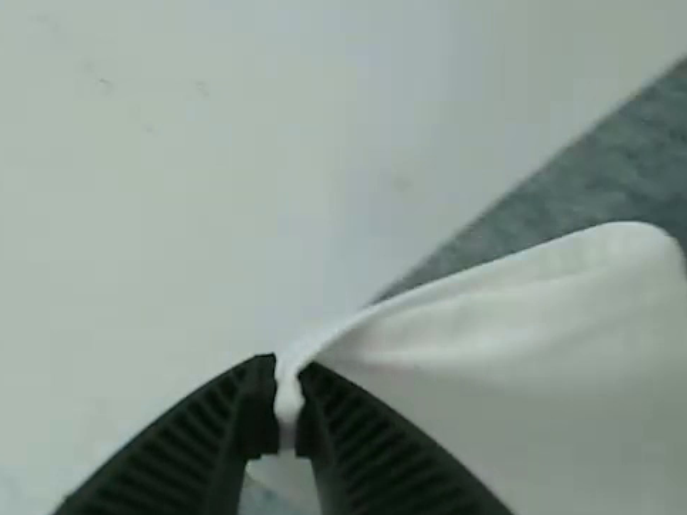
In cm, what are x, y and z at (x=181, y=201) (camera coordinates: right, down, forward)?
(-6.4, -2.2, 25.1)

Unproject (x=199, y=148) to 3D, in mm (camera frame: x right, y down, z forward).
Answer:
(-55, -42, 244)

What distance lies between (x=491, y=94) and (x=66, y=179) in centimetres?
16.9

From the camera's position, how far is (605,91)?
274mm

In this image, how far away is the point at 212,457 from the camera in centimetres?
9.9

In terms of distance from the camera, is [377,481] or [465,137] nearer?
[377,481]

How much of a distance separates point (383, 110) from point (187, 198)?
85mm

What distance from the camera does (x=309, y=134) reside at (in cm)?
25.0

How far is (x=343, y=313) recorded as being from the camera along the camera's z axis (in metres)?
0.304

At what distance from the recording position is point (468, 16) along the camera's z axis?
9.58 inches

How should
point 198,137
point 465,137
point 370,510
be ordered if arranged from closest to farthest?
point 370,510, point 198,137, point 465,137

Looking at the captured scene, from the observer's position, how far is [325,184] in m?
0.263

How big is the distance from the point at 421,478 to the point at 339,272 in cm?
19.9

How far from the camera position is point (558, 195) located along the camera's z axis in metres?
0.274

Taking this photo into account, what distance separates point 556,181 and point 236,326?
154 mm

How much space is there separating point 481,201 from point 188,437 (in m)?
0.212

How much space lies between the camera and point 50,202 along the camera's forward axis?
9.50 inches

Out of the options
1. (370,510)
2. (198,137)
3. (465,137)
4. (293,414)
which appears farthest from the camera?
(465,137)

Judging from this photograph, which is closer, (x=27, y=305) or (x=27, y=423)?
(x=27, y=305)

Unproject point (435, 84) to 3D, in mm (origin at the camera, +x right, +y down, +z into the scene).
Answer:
(36, -67, 253)

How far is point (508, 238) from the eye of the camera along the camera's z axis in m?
0.278

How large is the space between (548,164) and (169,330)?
0.182m

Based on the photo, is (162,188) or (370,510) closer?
(370,510)
